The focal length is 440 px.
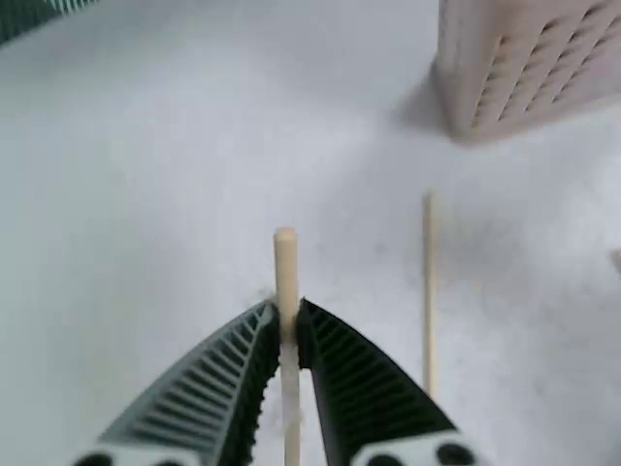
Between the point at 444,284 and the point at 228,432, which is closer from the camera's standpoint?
the point at 228,432

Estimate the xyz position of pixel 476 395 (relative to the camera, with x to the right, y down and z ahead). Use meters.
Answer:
(0.110, 0.105, 0.276)

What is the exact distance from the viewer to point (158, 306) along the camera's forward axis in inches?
12.76

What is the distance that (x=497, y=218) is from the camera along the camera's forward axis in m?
0.28

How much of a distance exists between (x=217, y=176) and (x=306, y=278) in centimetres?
9.7

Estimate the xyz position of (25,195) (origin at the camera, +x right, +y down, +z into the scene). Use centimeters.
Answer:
(-22.0, -2.5, 35.3)

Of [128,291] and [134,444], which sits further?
[128,291]

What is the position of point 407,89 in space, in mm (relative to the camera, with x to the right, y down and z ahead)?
(69, -89, 287)

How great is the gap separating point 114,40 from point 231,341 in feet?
0.99

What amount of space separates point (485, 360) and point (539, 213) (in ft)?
0.32

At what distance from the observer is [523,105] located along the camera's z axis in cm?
24.6

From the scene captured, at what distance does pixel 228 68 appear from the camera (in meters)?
0.31

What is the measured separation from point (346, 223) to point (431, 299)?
7.3 cm

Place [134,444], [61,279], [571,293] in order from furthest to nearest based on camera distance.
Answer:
[61,279] > [571,293] > [134,444]

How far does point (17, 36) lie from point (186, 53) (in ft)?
0.54

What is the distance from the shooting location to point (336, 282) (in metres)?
0.30

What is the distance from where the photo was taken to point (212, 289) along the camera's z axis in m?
0.32

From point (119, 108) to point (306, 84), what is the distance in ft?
0.47

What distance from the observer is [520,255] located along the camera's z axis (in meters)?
0.27

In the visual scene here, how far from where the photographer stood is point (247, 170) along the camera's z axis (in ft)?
1.02

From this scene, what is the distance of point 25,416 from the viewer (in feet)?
1.14

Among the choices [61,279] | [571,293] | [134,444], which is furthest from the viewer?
[61,279]

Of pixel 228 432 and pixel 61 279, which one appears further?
pixel 61 279
